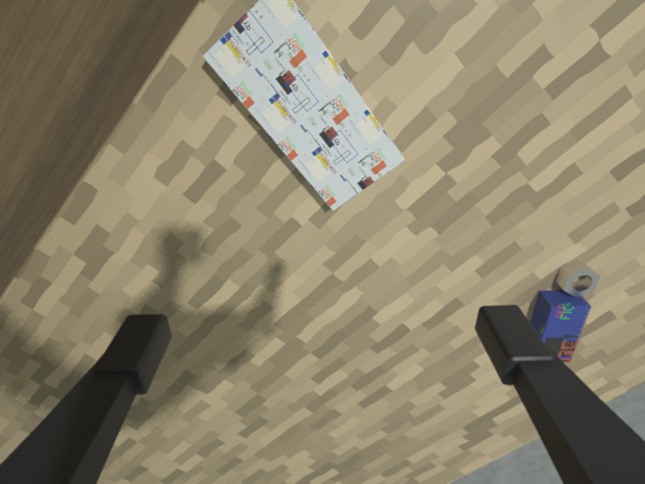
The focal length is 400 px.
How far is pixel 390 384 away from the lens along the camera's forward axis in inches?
20.31

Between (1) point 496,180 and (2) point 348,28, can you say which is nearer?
(2) point 348,28

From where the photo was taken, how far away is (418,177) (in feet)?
1.24

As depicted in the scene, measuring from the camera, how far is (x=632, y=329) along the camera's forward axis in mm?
465

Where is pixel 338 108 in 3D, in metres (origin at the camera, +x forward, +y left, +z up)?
(0.327, -0.013, 0.110)

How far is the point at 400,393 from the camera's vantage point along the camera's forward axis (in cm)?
52.4

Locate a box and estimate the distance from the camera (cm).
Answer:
(304, 100), 32.4 cm

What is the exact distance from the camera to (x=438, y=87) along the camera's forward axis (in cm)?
33.9

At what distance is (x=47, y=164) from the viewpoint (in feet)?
1.29

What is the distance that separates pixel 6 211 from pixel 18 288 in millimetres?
108

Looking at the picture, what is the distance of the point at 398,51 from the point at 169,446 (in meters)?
0.60

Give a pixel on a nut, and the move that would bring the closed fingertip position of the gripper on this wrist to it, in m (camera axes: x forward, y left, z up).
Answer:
(580, 284), offset (0.320, -0.277, -0.024)

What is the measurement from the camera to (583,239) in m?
0.41

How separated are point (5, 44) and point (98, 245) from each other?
246 millimetres

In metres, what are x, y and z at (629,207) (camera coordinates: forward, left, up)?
(0.390, -0.301, 0.034)

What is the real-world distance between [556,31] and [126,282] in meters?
0.48

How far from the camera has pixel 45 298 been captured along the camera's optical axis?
0.46m

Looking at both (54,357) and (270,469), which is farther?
(270,469)

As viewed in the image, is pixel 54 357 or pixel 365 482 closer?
pixel 54 357
